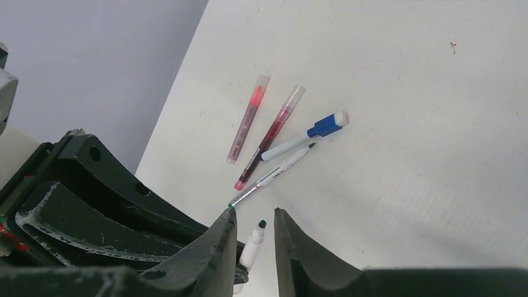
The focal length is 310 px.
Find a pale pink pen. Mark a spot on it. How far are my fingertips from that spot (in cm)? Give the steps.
Where the fingertips would meet: pixel (256, 214), depth ≈ 14.9 cm
Pale pink pen: pixel (264, 79), depth ≈ 40.1 cm
Ahead = object depth - fingertip depth = 40.1 - 14.9 = 25.2 cm
Right of the fingertips ≈ 0.7 cm
Down from the fingertips ≈ -14.3 cm
Straight-line distance = √(ahead² + right² + down²) = √(25.2² + 0.7² + (-14.3)²) = 29.0 cm
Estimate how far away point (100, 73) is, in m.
0.62
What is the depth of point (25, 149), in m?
0.16
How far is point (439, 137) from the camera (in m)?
0.23
